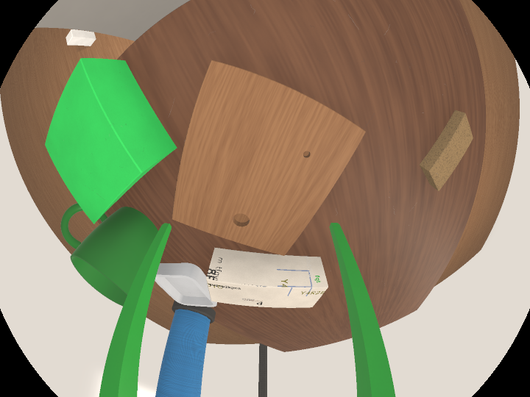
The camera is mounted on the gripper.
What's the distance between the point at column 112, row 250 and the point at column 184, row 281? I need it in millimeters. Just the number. 142
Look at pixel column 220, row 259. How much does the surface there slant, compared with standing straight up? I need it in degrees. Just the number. 0
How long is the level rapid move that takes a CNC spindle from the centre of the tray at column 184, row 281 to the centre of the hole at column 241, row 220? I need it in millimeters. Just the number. 169
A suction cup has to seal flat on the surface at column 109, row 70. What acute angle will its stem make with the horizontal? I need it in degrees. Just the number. 0
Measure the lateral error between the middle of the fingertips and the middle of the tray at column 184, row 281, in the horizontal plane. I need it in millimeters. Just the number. 208
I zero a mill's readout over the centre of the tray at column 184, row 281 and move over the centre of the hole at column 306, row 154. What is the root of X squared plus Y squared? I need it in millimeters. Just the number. 248
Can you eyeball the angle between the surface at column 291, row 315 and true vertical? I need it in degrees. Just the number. 90
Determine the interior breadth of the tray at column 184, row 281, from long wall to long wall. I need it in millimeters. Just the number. 67
